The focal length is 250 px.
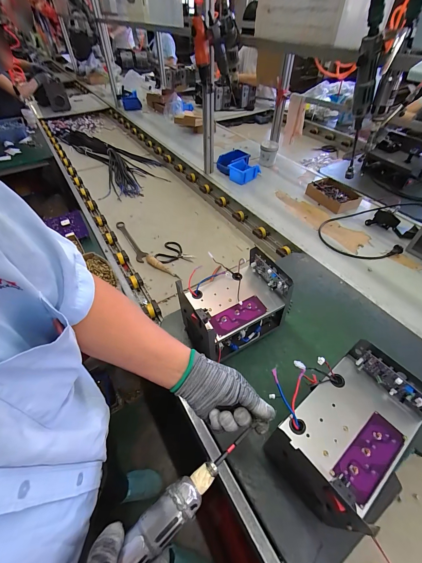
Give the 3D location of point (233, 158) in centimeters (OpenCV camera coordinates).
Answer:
(12.5, -66.7, 136.4)

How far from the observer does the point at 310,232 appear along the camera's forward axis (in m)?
1.025

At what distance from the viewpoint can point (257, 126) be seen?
6.996 ft

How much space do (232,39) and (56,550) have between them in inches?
49.28

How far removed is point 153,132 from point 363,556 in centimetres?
215.7

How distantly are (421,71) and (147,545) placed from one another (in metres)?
0.818

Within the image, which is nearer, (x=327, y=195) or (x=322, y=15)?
(x=322, y=15)

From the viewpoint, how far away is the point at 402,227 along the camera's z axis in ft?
3.379

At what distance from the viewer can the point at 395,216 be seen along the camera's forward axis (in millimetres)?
1026

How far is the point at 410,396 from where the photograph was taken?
0.414m

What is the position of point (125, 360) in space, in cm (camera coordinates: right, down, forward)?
(-12.4, 11.5, 36.3)

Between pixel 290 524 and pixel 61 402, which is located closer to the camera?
pixel 61 402

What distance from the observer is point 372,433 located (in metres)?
0.414

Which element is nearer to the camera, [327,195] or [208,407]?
[208,407]

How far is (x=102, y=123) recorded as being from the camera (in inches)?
85.93

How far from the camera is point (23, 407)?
21.3 centimetres

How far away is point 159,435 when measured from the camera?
1.233 meters

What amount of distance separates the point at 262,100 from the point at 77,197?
6.735 feet

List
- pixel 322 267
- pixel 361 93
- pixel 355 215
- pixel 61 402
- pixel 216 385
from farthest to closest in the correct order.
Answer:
1. pixel 355 215
2. pixel 322 267
3. pixel 361 93
4. pixel 216 385
5. pixel 61 402

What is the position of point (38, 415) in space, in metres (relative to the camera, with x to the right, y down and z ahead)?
(-0.158, 0.122, 0.230)

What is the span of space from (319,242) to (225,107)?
2.031 metres

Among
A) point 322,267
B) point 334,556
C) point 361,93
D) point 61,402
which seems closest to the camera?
point 61,402

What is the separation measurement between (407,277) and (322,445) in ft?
2.362
